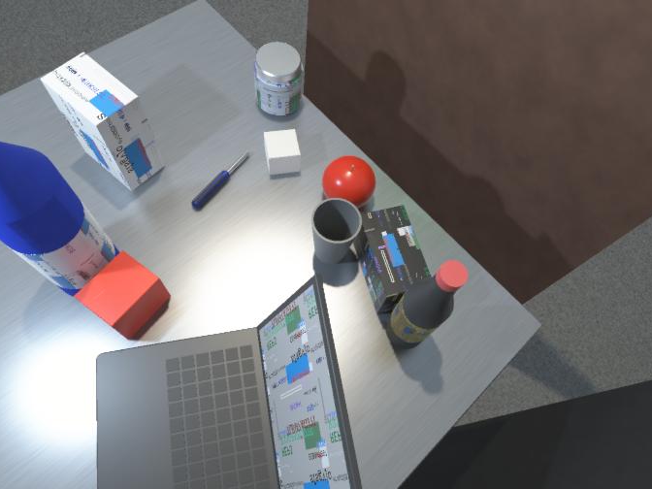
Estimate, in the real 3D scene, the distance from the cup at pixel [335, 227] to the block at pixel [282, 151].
14.4 centimeters
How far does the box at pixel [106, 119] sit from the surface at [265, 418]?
42.6 centimeters
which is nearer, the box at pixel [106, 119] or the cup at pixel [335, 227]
the box
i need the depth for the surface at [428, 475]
121.0 centimeters
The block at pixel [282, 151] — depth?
77.4 centimeters
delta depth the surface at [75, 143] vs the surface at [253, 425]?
16.2 centimeters
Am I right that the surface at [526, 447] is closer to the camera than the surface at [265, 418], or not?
no
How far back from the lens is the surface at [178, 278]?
73.1 centimeters
